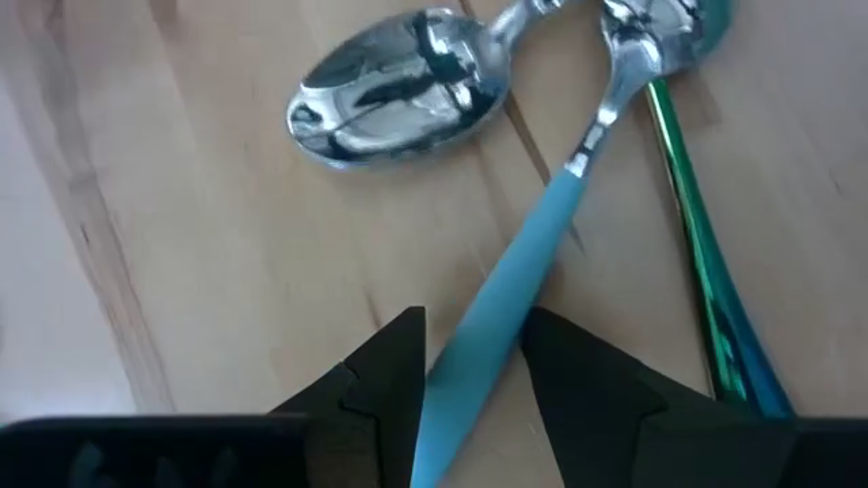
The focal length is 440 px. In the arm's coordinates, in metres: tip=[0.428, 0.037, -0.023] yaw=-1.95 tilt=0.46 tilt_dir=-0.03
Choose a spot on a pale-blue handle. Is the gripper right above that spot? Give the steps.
Pale-blue handle: pixel (522, 277)
Going straight down, the gripper lands at: (478, 324)
Gap right in the image: about 0.011 m
Gap up in the image: about 0.011 m
Image right, in the arm's axes = (cos(yaw), sin(yaw)) = (cos(-1.95), sin(-1.95)) = (-0.370, -0.929)
Image up, in the arm's axes = (-sin(yaw), cos(yaw)) = (0.929, -0.370)
Move = gap right * image right + gap up * image up = 0.011 * (-0.370, -0.929) + 0.011 * (0.929, -0.370) = (0.006, -0.014) m
Goal = tip + move = (0.428, 0.037) + (0.006, -0.014) = (0.434, 0.023) m
Distance to move = sqrt(0.006^2 + (-0.014)^2) = 0.015 m
Lined up (within 0.02 m)? 0.015 < 0.02, so yes
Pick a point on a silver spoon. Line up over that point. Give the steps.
Silver spoon: pixel (400, 88)
Going straight down, the gripper lands at: (478, 324)
Gap right in the image: about -0.014 m
Gap up in the image: about 0.052 m
Image right, in the arm's axes = (cos(yaw), sin(yaw)) = (cos(-1.95), sin(-1.95)) = (-0.370, -0.929)
Image up, in the arm's axes = (-sin(yaw), cos(yaw)) = (0.929, -0.370)
Move = gap right * image right + gap up * image up = -0.014 * (-0.370, -0.929) + 0.052 * (0.929, -0.370) = (0.053, -0.006) m
Goal = tip + move = (0.428, 0.037) + (0.053, -0.006) = (0.481, 0.031) m
Distance to move = sqrt(0.053^2 + (-0.006)^2) = 0.053 m
Already lined up (within 0.02 m)? 0.053 >= 0.02, so no
